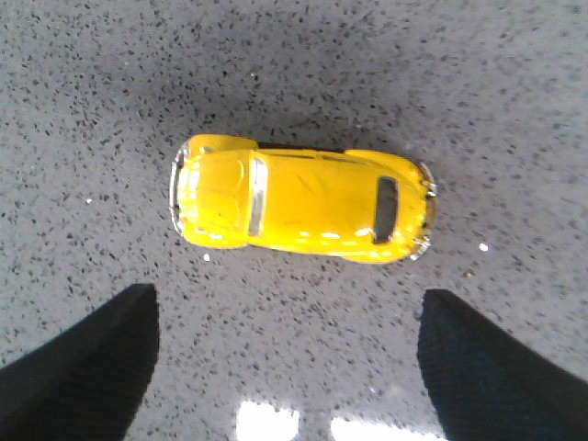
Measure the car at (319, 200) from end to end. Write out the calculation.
Real size ≈ 11.5 cm
Endpoints: (170, 186), (433, 212)
Size in pixels = √((433 − 170)² + (212 − 186)²) = 264 px
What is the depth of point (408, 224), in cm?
17.9
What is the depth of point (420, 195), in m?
0.186
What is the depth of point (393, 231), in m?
0.177
